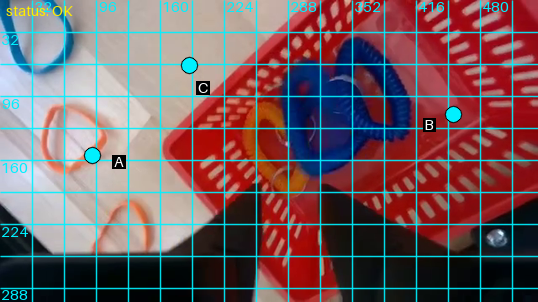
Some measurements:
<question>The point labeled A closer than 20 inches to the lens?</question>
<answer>Yep.</answer>
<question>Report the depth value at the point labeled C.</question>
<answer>7.2 inches.</answer>
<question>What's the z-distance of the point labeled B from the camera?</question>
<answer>6.0 inches.</answer>
